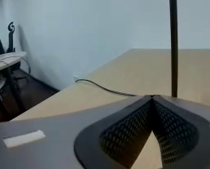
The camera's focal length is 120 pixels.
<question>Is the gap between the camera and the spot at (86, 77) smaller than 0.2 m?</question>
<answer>No.</answer>
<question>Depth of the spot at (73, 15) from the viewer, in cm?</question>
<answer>101.7 cm.</answer>
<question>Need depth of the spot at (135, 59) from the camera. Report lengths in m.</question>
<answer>0.612 m.</answer>
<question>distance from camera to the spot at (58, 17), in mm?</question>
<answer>1190 mm.</answer>
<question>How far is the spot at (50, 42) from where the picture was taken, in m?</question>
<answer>1.514 m.</answer>
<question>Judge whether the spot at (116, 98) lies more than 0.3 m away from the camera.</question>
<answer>Yes.</answer>
